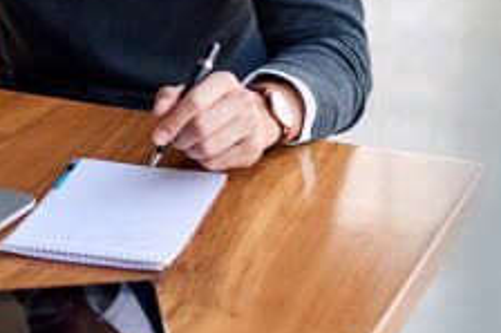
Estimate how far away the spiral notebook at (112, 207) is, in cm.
119.1
